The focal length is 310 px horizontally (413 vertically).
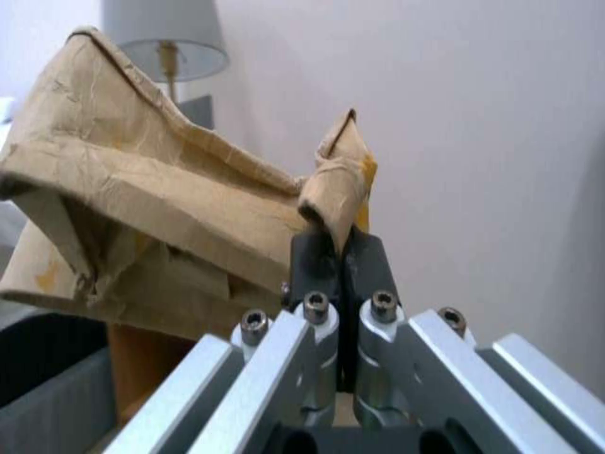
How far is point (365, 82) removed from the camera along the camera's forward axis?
0.864 meters

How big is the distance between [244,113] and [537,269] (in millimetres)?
893

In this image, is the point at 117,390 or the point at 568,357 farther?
the point at 117,390

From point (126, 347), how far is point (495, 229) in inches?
40.96

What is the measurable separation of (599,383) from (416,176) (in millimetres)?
561

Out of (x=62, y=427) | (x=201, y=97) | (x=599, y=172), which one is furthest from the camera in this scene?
(x=201, y=97)

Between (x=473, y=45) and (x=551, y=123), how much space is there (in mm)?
227

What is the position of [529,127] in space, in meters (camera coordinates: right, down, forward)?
(0.548, -0.181, 0.729)

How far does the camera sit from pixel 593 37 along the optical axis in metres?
0.669

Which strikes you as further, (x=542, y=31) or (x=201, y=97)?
(x=201, y=97)

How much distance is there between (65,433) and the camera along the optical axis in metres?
0.807

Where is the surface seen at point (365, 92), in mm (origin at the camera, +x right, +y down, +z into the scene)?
(180, -288, 867)

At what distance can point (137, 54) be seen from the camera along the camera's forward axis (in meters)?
0.798

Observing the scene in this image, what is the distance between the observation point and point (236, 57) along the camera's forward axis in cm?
101.2

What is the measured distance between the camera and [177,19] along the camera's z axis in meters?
0.711

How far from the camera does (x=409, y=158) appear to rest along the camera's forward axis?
2.750 feet

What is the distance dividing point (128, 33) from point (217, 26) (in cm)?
26.7

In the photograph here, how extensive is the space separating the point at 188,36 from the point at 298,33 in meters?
0.336

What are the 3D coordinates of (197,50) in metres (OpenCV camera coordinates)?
(-0.289, -0.369, 0.848)

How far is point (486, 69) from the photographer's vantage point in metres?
0.750

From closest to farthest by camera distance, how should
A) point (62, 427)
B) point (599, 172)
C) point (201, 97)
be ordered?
point (599, 172) → point (62, 427) → point (201, 97)

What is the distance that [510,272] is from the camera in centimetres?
77.3
